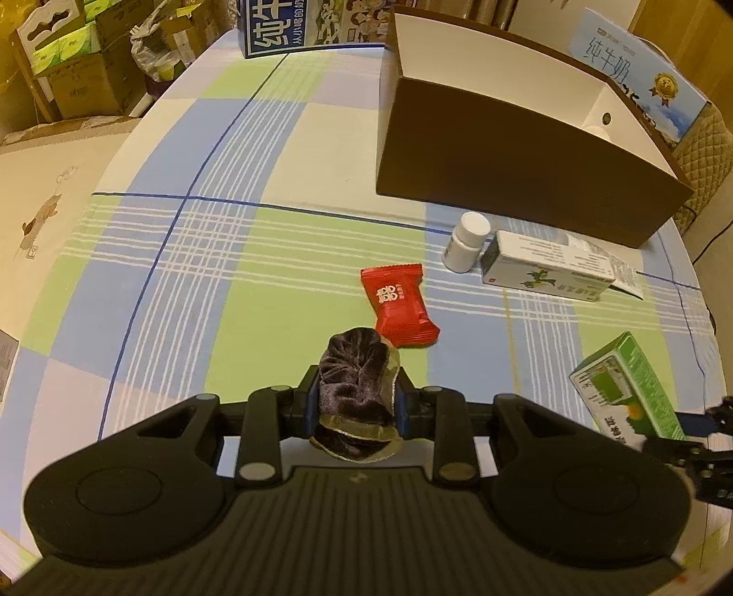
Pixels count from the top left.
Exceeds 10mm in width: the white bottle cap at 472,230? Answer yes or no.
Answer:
Yes
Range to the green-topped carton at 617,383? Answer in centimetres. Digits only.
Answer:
19.1
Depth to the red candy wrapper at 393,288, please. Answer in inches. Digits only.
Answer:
9.3
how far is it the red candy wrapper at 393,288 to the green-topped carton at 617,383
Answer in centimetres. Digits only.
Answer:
18.6
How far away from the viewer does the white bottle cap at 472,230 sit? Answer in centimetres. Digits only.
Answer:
24.0
